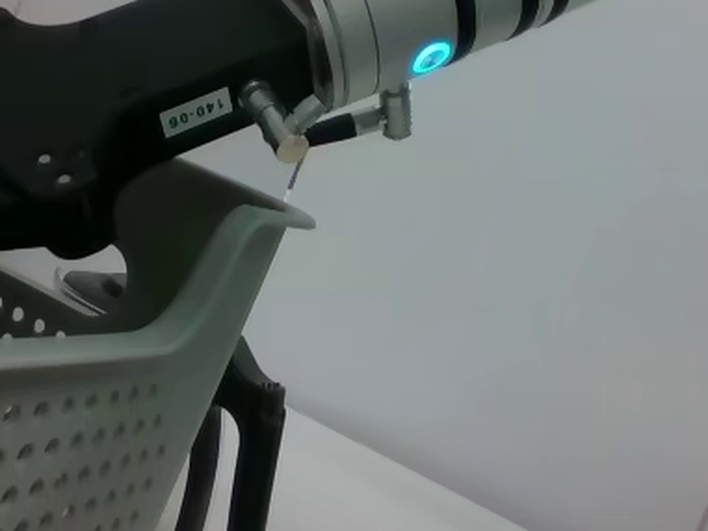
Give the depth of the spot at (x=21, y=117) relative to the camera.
0.311m
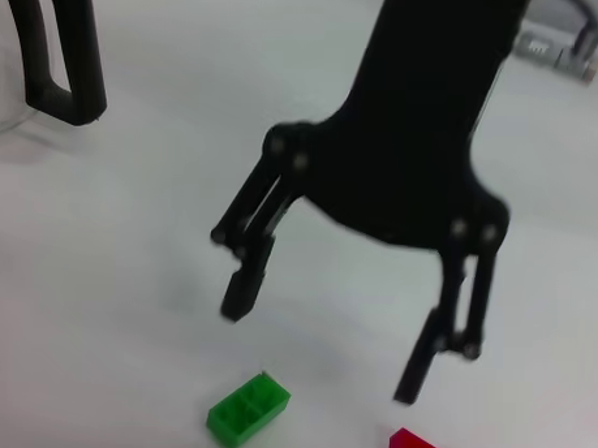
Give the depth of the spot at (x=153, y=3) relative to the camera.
0.570m
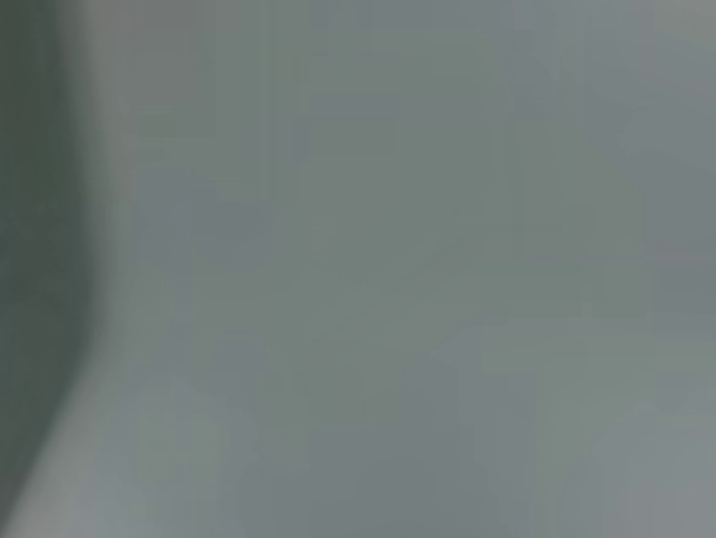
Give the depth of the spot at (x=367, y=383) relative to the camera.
0.265m
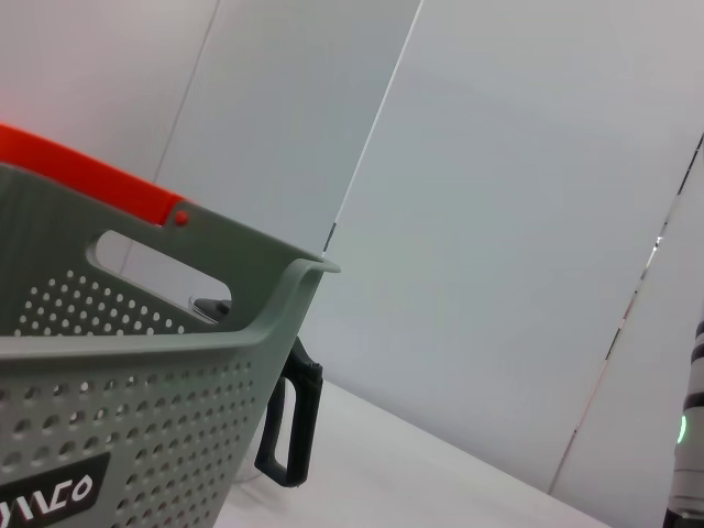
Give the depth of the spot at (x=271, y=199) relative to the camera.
0.831m
